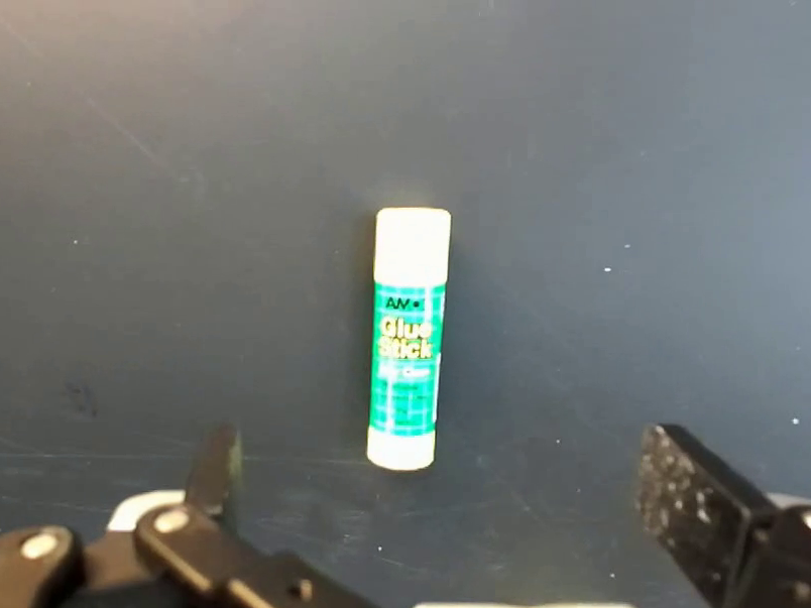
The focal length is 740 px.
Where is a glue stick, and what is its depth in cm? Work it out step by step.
Pixel: (411, 245)
Edge pixels: (396, 469), (414, 208)
Size in pixels = sqrt((414 - 396)^2 + (469 - 208)^2) = 262 px
True size: about 11.5 cm
Distance = focal length * true size / size in pixels = 740 * 11.5 / 262 = 32.5 cm
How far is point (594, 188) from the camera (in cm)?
32.6
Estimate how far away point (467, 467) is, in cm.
36.7
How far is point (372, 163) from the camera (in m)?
0.328
